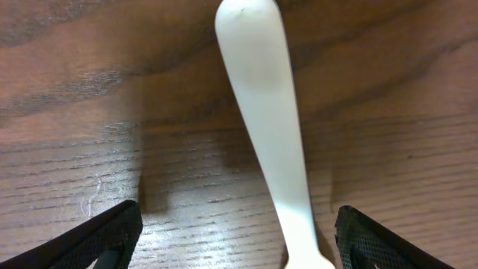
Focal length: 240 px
Which ways, and how much each, should the gripper shift so its fingertips land on the white plastic spoon?
It's 0 centimetres right, 7 centimetres up and 2 centimetres forward.
